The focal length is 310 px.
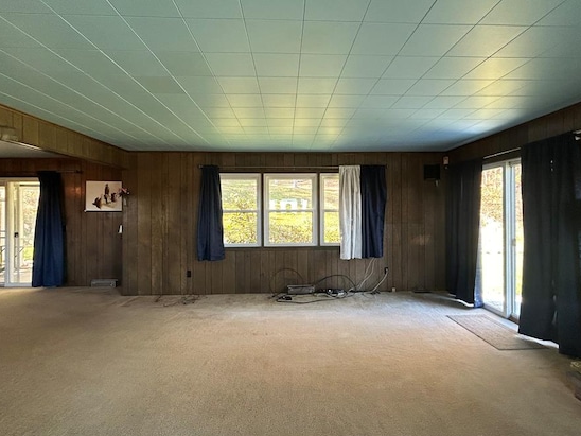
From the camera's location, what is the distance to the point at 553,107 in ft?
10.2

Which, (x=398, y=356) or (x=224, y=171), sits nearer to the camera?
(x=398, y=356)

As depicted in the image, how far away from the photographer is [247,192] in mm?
5487

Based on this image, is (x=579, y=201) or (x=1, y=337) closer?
(x=579, y=201)

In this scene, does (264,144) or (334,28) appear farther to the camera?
(264,144)

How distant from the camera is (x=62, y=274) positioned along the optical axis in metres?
5.85

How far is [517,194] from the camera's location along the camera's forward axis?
3896mm

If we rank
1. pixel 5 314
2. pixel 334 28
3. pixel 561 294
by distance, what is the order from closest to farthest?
1. pixel 334 28
2. pixel 561 294
3. pixel 5 314

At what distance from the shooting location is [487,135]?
427 cm

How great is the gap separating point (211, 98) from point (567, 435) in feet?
11.8

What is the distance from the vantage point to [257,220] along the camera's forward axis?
5474 mm

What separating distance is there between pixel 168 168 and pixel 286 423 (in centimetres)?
451

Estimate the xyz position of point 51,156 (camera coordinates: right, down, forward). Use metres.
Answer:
(-4.45, -1.15, 5.82)

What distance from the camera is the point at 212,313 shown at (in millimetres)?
4372

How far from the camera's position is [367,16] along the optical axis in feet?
5.37

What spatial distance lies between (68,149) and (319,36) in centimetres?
364

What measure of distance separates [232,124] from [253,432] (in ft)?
10.0

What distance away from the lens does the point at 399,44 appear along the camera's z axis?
192cm

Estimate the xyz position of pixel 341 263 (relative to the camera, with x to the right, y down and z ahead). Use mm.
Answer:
(917, 804, 5486)

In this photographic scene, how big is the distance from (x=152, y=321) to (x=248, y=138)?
9.09 ft

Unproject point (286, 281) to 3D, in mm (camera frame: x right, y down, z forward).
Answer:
(-60, 1107, 5427)

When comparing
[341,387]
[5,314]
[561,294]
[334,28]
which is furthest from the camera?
[5,314]

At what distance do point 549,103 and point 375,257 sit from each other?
10.5 feet
